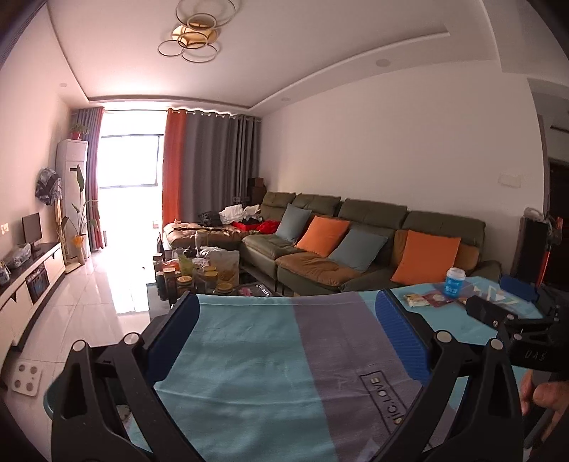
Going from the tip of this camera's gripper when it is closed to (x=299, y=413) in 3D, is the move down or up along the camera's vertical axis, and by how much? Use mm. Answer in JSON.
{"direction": "down", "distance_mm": 174}

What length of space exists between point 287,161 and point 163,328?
3400 millimetres

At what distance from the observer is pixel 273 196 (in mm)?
3205

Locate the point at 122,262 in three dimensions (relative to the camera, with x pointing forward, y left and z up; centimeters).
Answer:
(233.3, 221.0, -44.2)

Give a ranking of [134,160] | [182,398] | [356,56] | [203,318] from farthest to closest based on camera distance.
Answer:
[134,160] → [356,56] → [203,318] → [182,398]

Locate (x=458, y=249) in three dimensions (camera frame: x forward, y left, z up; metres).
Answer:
(1.138, -1.174, -0.130)

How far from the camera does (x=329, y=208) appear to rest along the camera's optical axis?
229.5cm

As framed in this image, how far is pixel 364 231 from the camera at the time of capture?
5.998 feet

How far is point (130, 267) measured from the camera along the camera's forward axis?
224.8 centimetres

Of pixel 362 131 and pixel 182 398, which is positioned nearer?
pixel 182 398

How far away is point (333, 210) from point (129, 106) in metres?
3.495

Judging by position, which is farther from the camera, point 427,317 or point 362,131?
point 362,131

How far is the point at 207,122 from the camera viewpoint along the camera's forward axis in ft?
10.873

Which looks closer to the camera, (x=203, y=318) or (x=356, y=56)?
(x=203, y=318)

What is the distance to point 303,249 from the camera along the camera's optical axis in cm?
208.6

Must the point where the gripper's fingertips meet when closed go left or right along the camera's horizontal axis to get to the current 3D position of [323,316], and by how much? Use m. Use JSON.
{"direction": "right", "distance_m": 0.073}

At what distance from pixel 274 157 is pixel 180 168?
160.8 cm

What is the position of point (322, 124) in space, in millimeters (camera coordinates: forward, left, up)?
(2652, -483, 1408)

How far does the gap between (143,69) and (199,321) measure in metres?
2.856

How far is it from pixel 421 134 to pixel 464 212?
2.657 feet

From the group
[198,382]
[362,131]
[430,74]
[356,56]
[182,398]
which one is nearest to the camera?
[182,398]

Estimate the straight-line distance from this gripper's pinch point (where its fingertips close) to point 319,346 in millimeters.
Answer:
245

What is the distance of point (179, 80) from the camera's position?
2130mm

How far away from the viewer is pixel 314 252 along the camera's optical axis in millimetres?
1982

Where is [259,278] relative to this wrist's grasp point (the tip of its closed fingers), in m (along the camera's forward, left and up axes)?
(2.002, 0.259, -0.442)

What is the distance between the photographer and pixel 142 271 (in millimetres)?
2190

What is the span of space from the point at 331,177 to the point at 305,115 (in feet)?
3.691
